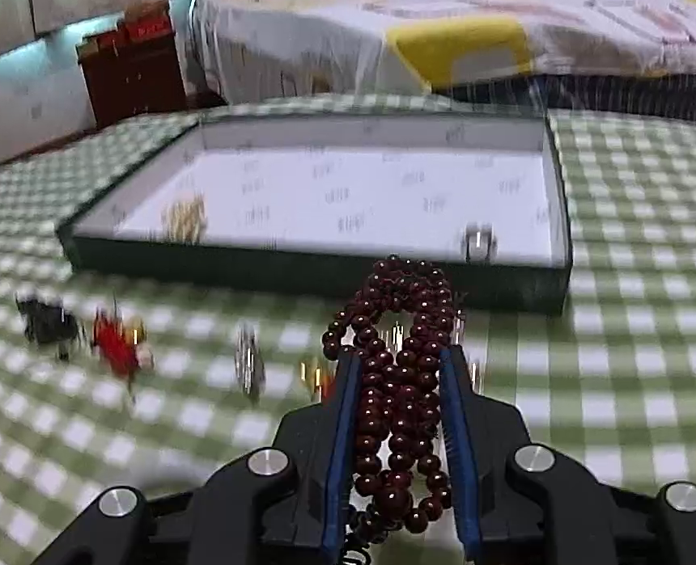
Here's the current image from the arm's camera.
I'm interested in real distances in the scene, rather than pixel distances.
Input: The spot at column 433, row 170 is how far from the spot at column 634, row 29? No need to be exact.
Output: I get 72cm.
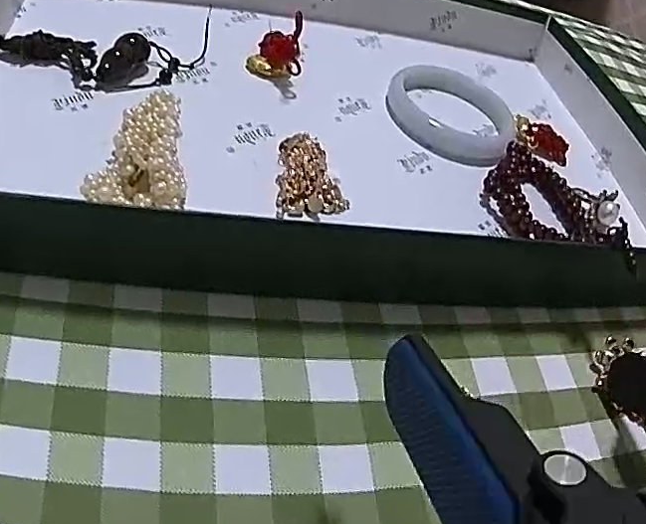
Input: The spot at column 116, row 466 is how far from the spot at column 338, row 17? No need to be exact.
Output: I get 28cm.
